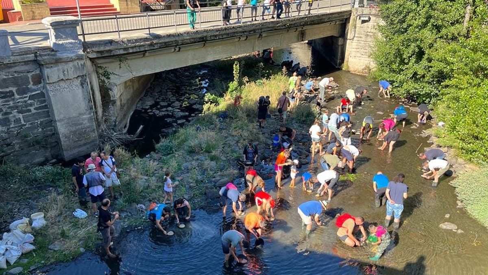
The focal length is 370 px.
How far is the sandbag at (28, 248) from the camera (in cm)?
865.6
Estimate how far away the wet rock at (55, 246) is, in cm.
885.2
